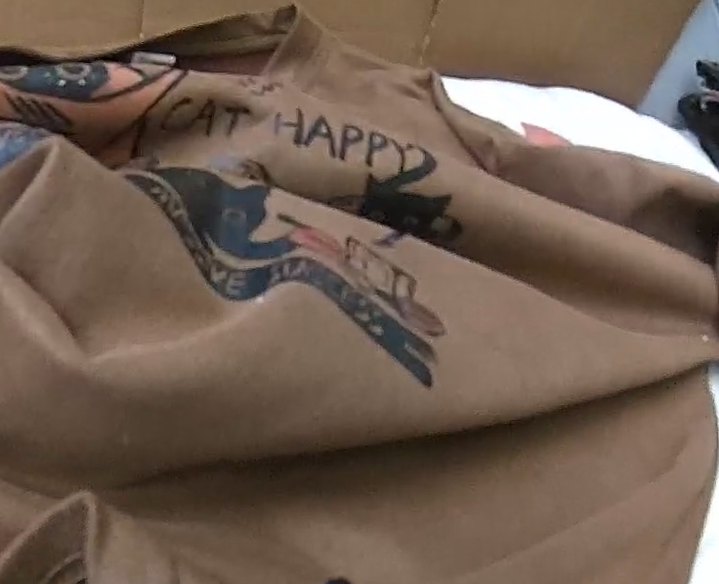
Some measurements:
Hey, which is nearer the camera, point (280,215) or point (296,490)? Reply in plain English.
That's point (296,490).

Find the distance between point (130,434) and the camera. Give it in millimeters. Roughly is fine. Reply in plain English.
I'd estimate 143 millimeters.

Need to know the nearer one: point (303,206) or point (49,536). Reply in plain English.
Point (49,536) is the nearer one.

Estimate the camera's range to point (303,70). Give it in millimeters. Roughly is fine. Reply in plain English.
About 417 millimeters.

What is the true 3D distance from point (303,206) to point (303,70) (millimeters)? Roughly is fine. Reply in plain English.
They're about 237 millimeters apart.

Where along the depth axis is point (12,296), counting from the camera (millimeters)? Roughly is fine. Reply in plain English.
About 136 millimeters.

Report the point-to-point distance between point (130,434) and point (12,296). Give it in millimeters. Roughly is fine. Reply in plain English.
My estimate is 41 millimeters.

